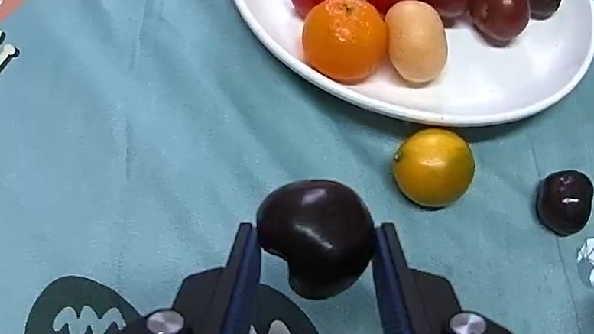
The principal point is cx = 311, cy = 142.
With axes x right, y down, z forward, give the vector in millimeters that goes from the camera to the dark plum. Answer: (0, 29, 111)
Output the position of the yellow-orange citrus relative to the camera: x, y, z in millimeters, axes x right, y down, z forward. Answer: (55, 23, 215)
